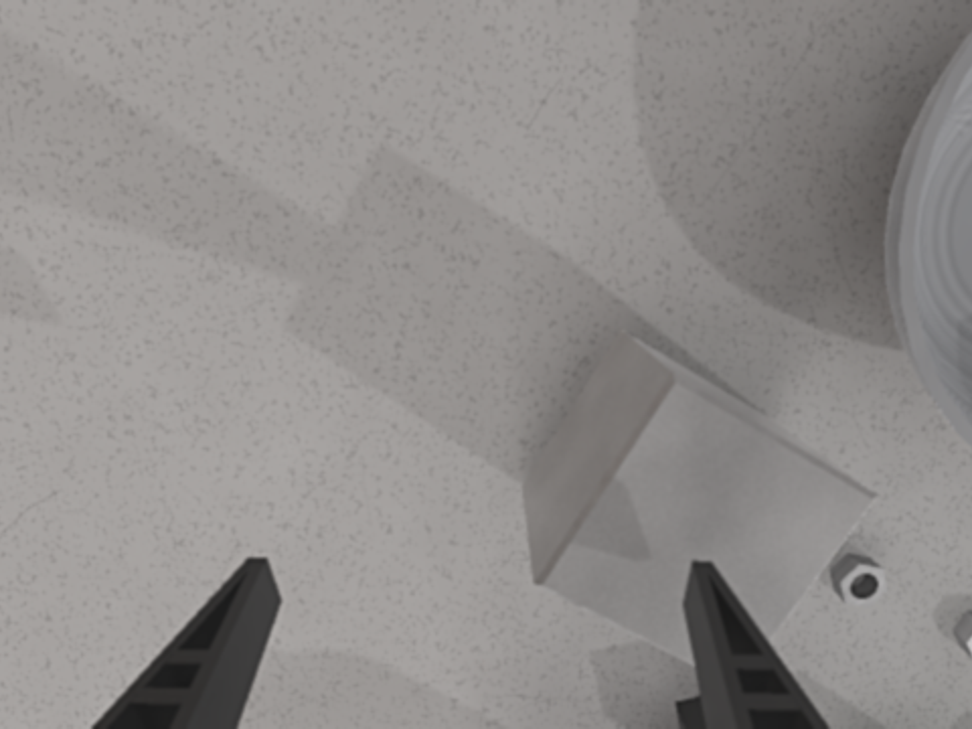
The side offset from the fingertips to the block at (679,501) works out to 4 centimetres to the right.
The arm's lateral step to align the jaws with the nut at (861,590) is 11 centimetres to the right.
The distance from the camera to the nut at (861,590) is 19 centimetres.
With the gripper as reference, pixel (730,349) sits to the right.
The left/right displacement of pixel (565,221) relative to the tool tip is 2 centimetres to the right.
